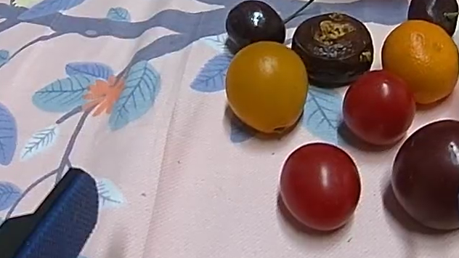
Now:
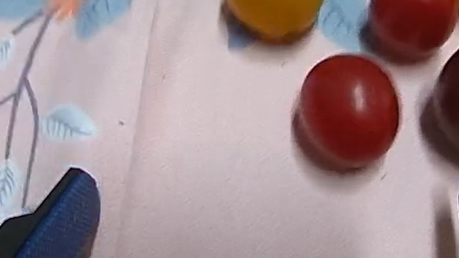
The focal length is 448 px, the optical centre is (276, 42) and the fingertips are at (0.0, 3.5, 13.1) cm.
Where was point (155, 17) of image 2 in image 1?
[173, 114]
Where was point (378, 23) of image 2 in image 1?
[349, 119]
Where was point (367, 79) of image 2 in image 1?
[332, 162]
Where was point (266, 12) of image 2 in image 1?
[259, 113]
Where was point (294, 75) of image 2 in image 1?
[280, 160]
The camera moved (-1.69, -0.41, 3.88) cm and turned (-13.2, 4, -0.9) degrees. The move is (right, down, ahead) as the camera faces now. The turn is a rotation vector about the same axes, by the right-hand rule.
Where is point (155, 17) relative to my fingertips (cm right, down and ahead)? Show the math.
Match in image 1: (173, 114)
Lens distortion: small
Without the rotation = (173, 114) rotated by (13.2, -4, 0.9) degrees = (140, 9)
Disparity in x = 140 - 155 = -15 px
Pixels from centre = 140 - 276 = -136 px
Depth = (focal length · move right - pixels from centre · move ahead) / disparity = (448 · (-1.69) - (-136) · 3.88) / (-15) = (-757.12 - (-527.68)) / (-15) = -229.44 / (-15) = 15.3 cm
Right of the camera ≈ -4.3 cm
Down from the camera ≈ -0.9 cm
From the fingertips = (right, down, depth) - fingertips = (-4.3, -0.9, 15.3) - (0.0, 3.5, 13.1) = (-4.3, -4.4, 2.2) cm
Between the fingers? no
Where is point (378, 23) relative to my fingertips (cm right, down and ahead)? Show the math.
Match in image 1: (349, 119)
Lens distortion: small
Without the rotation = (349, 119) rotated by (13.2, -4, 0.9) degrees = (316, 16)
Disparity in x = 316 - 378 = -62 px
Pixels from centre = 316 - 276 = 40 px
Depth = (focal length · move right - pixels from centre · move ahead) / disparity = (448 · (-1.69) - 40 · 3.88) / (-62) = (-757.12 - 155.2) / (-62) = -912.32 / (-62) = 14.7 cm
Right of the camera = (x - centre x) · depth / focal length = (378 - 276) · 14.7 / 448 = 3.3 cm
Down from the camera = (y - centre y) · depth / focal length = (23 - 42) · 14.7 / 448 = -0.6 cm
From the fingertips = (right, down, depth) - fingertips = (3.3, -0.6, 14.7) - (0.0, 3.5, 13.1) = (3.3, -4.1, 1.6) cm
Between the fingers? no
